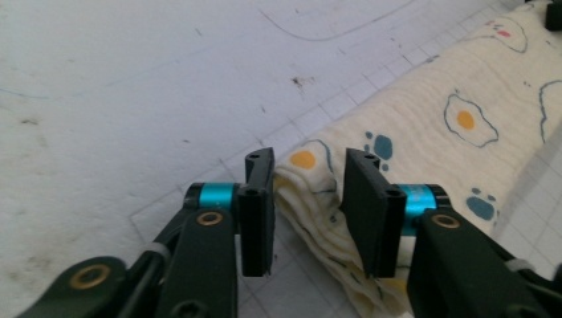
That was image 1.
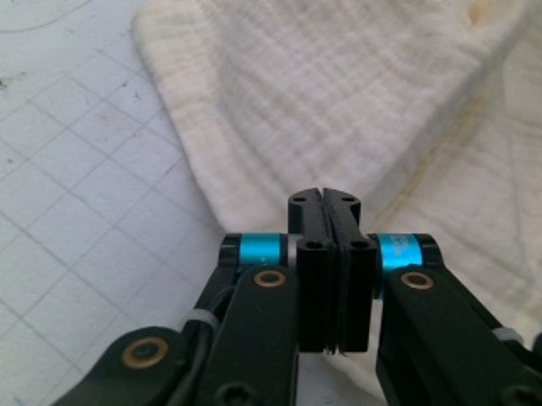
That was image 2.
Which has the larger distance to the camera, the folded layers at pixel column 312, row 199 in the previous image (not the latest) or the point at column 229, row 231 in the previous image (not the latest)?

The folded layers at pixel column 312, row 199 in the previous image (not the latest) is more distant.

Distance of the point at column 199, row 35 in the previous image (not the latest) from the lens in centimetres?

The depth is 15.0 centimeters.

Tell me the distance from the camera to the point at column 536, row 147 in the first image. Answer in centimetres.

The camera is 15.0 centimeters from the point at column 536, row 147 in the first image.

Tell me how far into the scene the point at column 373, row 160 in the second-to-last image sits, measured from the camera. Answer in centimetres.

Approximately 9.0 centimeters.

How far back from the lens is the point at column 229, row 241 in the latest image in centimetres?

Roughly 8.7 centimeters.

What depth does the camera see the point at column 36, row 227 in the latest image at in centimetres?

About 13.4 centimeters.

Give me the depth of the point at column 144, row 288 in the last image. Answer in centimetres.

Estimated at 12.6 centimeters.

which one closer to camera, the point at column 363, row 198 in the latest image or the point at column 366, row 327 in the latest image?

Pretty sure it's the point at column 366, row 327 in the latest image.

